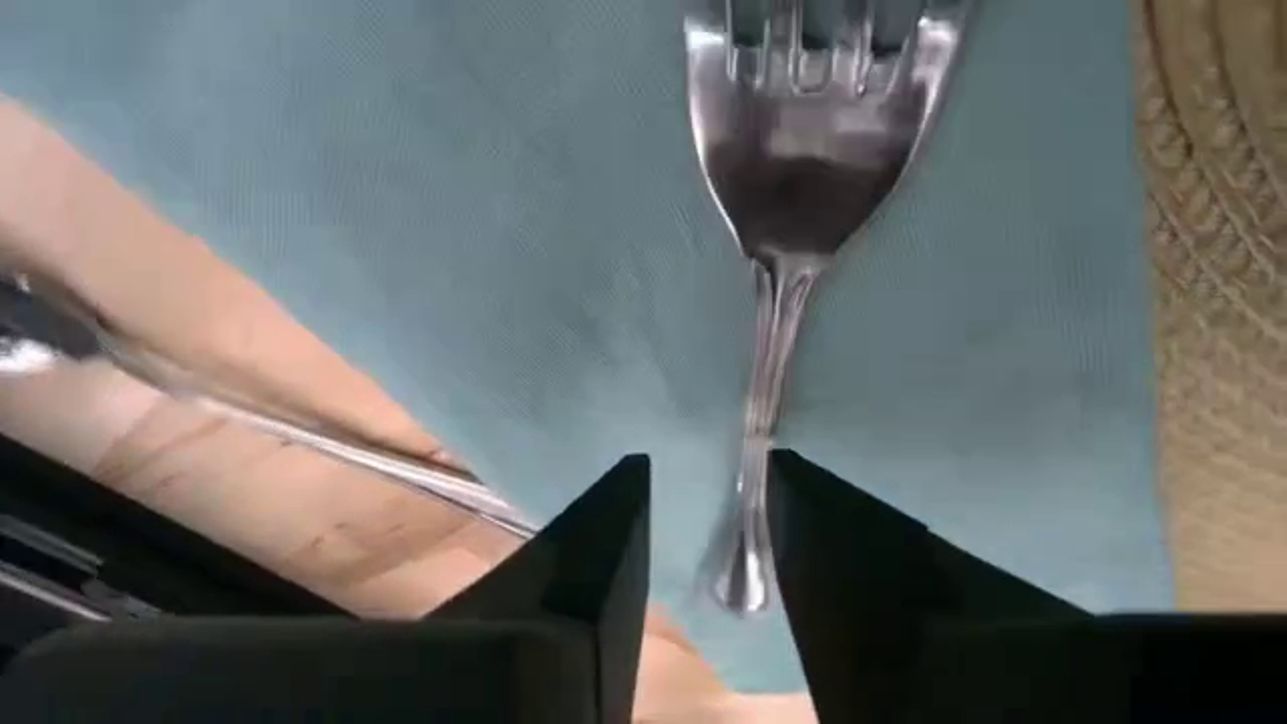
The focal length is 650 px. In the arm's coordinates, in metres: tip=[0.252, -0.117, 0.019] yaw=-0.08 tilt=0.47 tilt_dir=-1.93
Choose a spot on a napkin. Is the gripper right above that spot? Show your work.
Napkin: pixel (443, 262)
Where the gripper would land: (715, 420)
Gap right in the image: about -0.047 m
Gap up in the image: about 0.027 m
Image right, in the arm's axes = (cos(yaw), sin(yaw)) = (cos(-0.08), sin(-0.08)) = (0.997, -0.080)
Image up, in the arm's axes = (-sin(yaw), cos(yaw)) = (0.080, 0.997)
Move = gap right * image right + gap up * image up = -0.047 * (0.997, -0.080) + 0.027 * (0.080, 0.997) = (-0.045, 0.031) m
Goal = tip + move = (0.252, -0.117) + (-0.045, 0.031) = (0.207, -0.086) m
Distance to move = sqrt((-0.045)^2 + 0.031^2) = 0.055 m
Lined up (within 0.02 m)? 0.055 >= 0.02, so no
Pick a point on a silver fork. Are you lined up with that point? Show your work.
Silver fork: pixel (789, 222)
Where the gripper would land: (715, 420)
Gap right in the image: about 0.008 m
Gap up in the image: about 0.042 m
Image right, in the arm's axes = (cos(yaw), sin(yaw)) = (cos(-0.08), sin(-0.08)) = (0.997, -0.080)
Image up, in the arm's axes = (-sin(yaw), cos(yaw)) = (0.080, 0.997)
Move = gap right * image right + gap up * image up = 0.008 * (0.997, -0.080) + 0.042 * (0.080, 0.997) = (0.011, 0.041) m
Goal = tip + move = (0.252, -0.117) + (0.011, 0.041) = (0.263, -0.076) m
Distance to move = sqrt(0.011^2 + 0.041^2) = 0.042 m
Lined up (within 0.02 m)? 0.042 >= 0.02, so no
